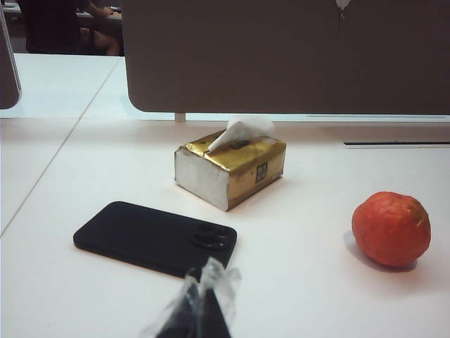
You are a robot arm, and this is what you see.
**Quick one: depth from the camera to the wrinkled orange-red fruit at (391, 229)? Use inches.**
12.1 in

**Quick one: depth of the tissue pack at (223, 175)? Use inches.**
15.2 in

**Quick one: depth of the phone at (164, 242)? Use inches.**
13.1 in

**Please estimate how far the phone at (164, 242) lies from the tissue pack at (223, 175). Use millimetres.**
106 mm

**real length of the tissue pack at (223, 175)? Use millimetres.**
156 mm

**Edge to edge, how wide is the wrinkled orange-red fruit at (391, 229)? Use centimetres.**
7.3 cm

